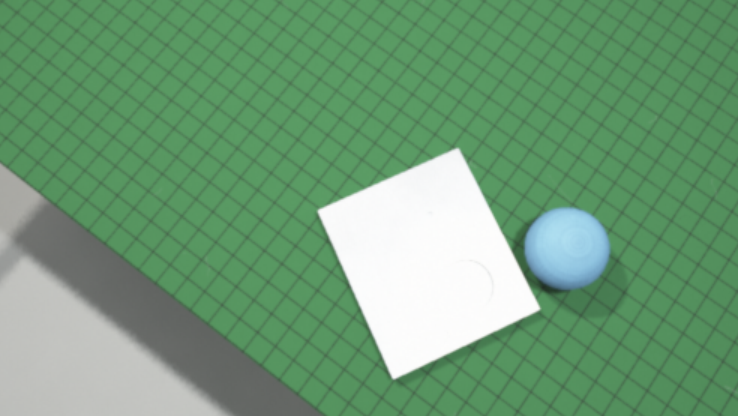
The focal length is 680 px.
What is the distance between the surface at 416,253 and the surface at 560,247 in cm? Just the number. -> 12.7
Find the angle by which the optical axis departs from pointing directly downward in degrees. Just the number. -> 12
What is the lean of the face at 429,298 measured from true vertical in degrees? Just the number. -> 90
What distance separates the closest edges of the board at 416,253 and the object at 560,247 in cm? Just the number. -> 1.0
